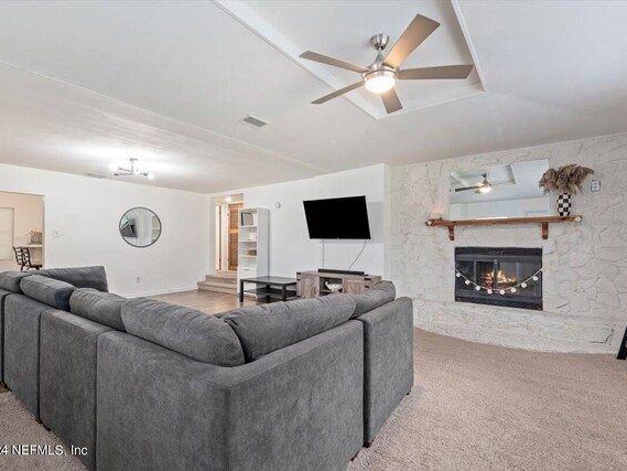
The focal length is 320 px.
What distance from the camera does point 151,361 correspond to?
1.27 m

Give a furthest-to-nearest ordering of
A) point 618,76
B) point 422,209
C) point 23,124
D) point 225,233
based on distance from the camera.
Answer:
1. point 225,233
2. point 422,209
3. point 23,124
4. point 618,76

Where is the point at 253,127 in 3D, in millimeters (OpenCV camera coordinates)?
(-637, -1160, 3448)

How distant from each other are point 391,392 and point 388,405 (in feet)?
0.28

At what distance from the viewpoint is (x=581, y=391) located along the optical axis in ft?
8.39

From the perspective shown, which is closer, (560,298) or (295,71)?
(295,71)

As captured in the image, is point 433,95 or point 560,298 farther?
point 560,298

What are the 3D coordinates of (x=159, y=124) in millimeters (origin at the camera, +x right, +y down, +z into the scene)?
(-1598, -1154, 3350)

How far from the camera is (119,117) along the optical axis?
320 centimetres

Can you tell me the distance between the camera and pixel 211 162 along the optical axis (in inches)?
196

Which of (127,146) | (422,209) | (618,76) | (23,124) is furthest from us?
(422,209)

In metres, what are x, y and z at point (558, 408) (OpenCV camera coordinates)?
(1.77, 1.25, 2.29)

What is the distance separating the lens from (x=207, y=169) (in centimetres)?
542

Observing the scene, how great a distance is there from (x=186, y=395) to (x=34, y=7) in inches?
84.1

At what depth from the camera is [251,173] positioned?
18.9 ft

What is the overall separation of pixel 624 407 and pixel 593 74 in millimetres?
2440

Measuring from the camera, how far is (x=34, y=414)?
2.09 m

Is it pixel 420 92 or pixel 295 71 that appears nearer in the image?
pixel 295 71

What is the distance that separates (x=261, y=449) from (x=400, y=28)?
234 cm

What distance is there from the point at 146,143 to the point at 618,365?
5.72m

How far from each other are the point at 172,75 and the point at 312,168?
3.08 meters

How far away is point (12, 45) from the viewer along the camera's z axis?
6.73 ft

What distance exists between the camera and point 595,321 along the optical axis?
3.53m
